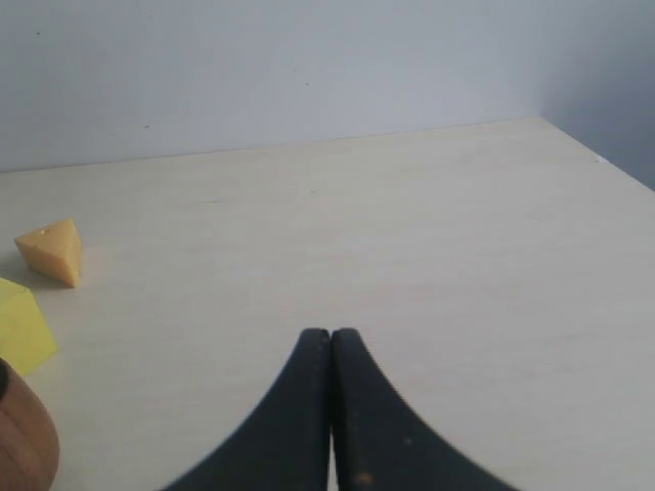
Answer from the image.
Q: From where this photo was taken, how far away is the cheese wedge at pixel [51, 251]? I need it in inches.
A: 16.4
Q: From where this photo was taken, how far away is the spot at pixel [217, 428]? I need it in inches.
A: 11.9
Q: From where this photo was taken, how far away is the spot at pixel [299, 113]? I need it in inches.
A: 26.0
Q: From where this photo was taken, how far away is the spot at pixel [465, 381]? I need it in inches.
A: 12.8
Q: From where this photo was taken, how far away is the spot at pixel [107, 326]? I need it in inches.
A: 15.2
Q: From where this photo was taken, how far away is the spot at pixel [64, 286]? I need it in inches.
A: 16.9
